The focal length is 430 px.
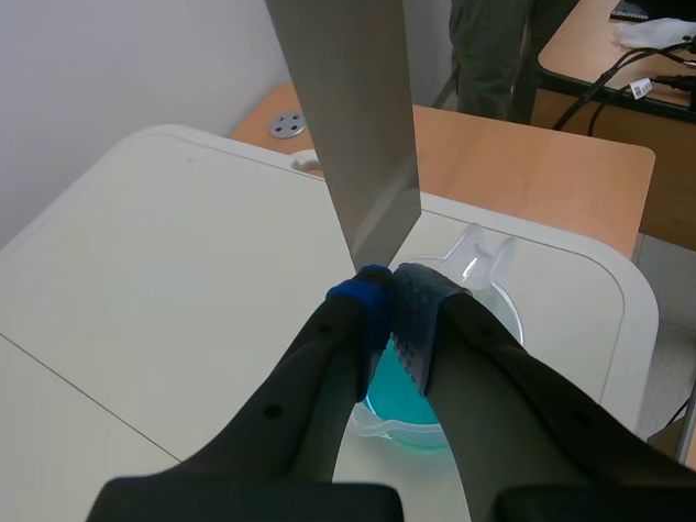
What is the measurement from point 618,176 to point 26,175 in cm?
79.9

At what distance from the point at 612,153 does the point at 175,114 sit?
2.274ft

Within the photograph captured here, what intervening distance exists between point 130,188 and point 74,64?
0.254 meters

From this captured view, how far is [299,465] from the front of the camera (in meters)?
0.063

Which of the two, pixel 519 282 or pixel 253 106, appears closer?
pixel 519 282

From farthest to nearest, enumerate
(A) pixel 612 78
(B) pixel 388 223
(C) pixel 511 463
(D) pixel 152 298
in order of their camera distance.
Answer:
(A) pixel 612 78, (D) pixel 152 298, (B) pixel 388 223, (C) pixel 511 463

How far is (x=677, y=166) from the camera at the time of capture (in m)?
0.864

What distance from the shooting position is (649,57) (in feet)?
2.636

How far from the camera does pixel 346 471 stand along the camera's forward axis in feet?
0.870

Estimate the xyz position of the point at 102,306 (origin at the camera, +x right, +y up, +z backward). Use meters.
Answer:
(-0.213, -0.039, -0.375)

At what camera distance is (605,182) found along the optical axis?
0.600 meters

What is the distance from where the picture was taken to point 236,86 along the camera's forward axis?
834mm

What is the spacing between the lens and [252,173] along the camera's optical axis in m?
0.442

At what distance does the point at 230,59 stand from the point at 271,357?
0.676 meters

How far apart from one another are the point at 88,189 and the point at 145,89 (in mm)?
272

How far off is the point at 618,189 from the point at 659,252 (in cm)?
67.9

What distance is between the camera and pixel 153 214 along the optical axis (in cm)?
43.2

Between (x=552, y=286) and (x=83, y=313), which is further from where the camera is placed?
(x=83, y=313)

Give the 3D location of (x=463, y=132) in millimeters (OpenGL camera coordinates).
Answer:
(191, 212, -714)

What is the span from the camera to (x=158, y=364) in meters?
0.331

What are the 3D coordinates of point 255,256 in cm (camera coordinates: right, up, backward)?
(-8.0, 0.4, -37.7)

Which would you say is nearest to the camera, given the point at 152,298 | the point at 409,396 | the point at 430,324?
the point at 430,324

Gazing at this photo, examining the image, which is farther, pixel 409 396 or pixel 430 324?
pixel 409 396
